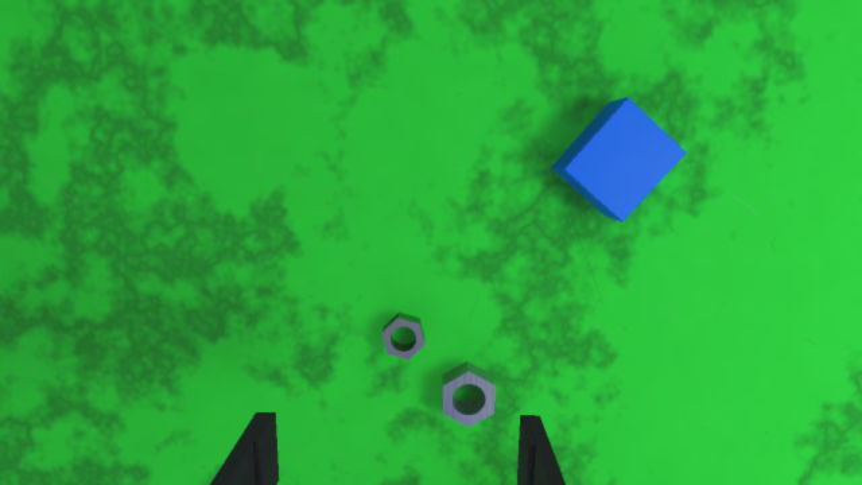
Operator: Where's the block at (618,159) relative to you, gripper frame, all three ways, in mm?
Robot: right 92 / up 85 / forward 86
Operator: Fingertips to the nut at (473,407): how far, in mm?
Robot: 113
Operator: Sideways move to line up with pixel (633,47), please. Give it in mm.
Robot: right 105
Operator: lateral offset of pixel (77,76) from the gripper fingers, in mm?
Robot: left 156
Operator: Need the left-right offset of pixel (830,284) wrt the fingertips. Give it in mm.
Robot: right 212
